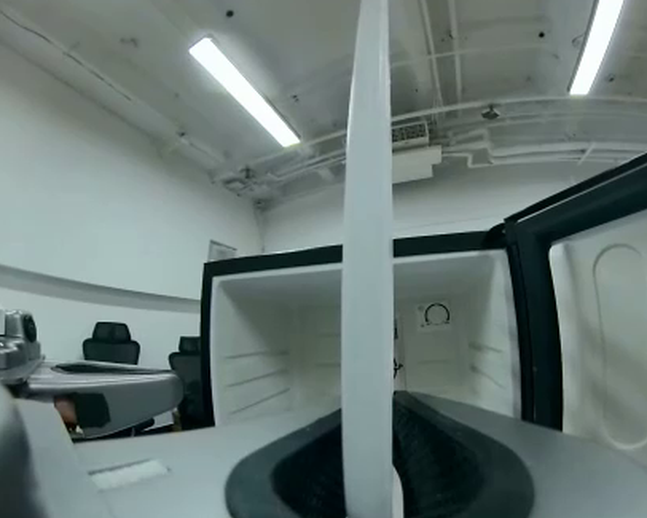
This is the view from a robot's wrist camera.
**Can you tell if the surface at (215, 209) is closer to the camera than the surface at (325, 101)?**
No.

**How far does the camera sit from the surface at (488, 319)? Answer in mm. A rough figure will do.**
Approximately 240 mm.

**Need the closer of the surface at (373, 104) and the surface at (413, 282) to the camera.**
The surface at (373, 104) is closer.

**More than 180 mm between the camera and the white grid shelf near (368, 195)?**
No.

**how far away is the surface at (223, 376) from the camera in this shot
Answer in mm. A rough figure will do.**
About 314 mm.

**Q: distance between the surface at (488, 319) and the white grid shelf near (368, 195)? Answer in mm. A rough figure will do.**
~262 mm

